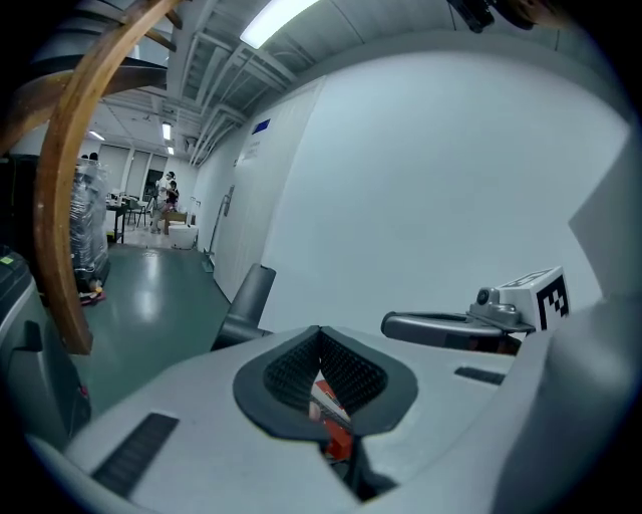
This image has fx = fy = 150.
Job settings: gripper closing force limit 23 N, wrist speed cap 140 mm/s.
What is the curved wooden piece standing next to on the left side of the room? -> A bundle wrapped in clear plastic
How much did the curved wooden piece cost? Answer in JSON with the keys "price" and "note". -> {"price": null, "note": "The photo can't show what the wooden piece cost."}
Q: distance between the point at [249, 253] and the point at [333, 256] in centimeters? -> 77.9
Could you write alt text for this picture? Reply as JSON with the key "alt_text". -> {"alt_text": "Fisheye view over a pale grey gripper in a room with white walls, a green floor and a curved wooden piece on the left"}
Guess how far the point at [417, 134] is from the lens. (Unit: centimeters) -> 46.1
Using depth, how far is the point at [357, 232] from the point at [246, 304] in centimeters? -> 52.0
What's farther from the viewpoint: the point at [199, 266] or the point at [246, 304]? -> point at [199, 266]
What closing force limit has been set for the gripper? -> The gripper's closing force limit is set to 23 N.
